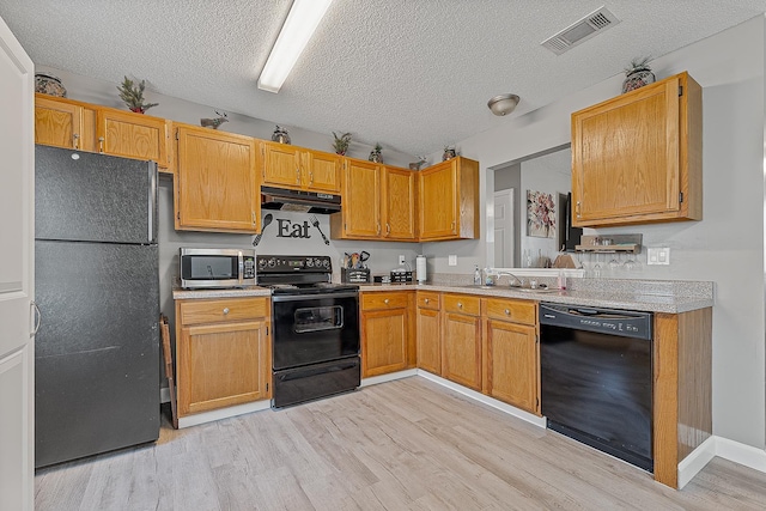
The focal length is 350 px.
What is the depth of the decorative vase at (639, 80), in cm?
232.0
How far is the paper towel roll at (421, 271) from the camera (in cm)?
404.7
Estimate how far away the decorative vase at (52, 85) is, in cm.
232.4
